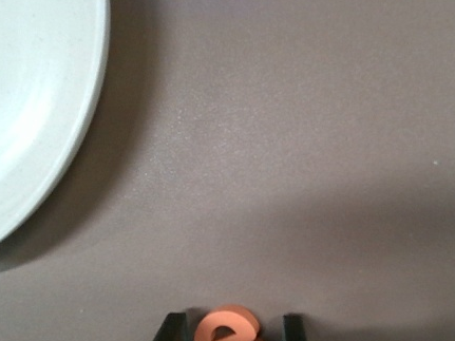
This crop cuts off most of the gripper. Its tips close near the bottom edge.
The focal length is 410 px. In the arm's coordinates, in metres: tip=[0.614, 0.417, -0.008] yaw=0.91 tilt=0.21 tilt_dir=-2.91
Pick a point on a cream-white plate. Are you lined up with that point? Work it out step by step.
Cream-white plate: pixel (15, 5)
Going straight down, the gripper lands at: (236, 338)
Error right in the picture ≈ -0.088 m
Error up in the picture ≈ 0.136 m
Picture right, in the arm's axes = (cos(yaw), sin(yaw)) = (cos(0.91), sin(0.91)) = (0.614, 0.790)
Picture up, in the arm's axes = (-sin(yaw), cos(yaw)) = (-0.790, 0.614)
Move = error right · picture right + error up · picture up = -0.088 · (0.614, 0.790) + 0.136 · (-0.790, 0.614) = (-0.161, 0.014) m
Target = tip + move = (0.614, 0.417) + (-0.161, 0.014) = (0.453, 0.431) m
Length of the move = √((-0.161)² + 0.014²) = 0.162 m
Lined up (within 0.02 m)? 0.162 ≥ 0.02, so no
